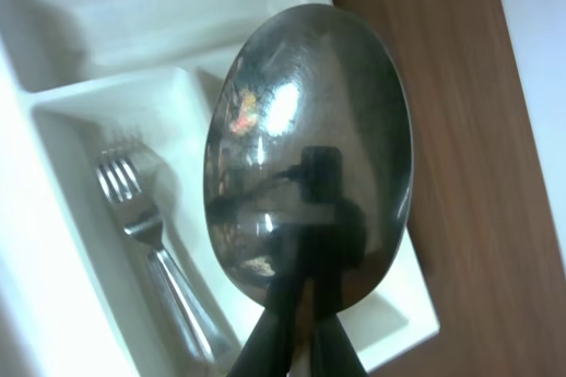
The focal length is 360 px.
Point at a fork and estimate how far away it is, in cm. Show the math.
Location: (207, 342)
Endpoints: (105, 154), (216, 361)
Size in pixels = sqrt((216 - 105)**2 + (361 - 154)**2) = 235 px
Physical size ~ 18.4 cm
Distance = focal length * physical size / size in pixels = 360 * 18.4 / 235 = 28.2 cm
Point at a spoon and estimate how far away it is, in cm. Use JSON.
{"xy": [308, 160], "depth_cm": 8.5}
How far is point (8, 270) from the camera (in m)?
0.24
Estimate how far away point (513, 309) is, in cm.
38.9
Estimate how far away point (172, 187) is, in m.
0.28
